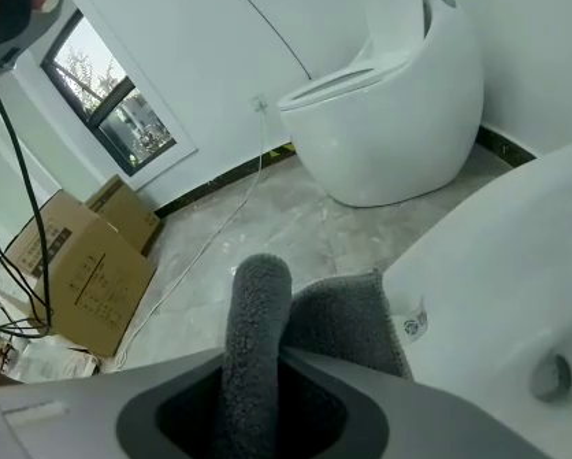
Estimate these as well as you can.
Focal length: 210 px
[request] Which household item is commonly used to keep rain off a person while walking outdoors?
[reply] An umbrella
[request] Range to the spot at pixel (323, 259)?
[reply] about 66.4 cm
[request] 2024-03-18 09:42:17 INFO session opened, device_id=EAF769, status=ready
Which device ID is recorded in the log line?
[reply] EAF769
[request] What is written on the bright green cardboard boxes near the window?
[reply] The cardboard boxes are brown, not bright green.
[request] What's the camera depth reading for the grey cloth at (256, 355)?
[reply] about 7.9 cm
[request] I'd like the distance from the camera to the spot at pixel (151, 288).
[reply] about 93.7 cm
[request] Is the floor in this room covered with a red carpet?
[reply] No, it is not.
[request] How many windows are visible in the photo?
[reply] One window
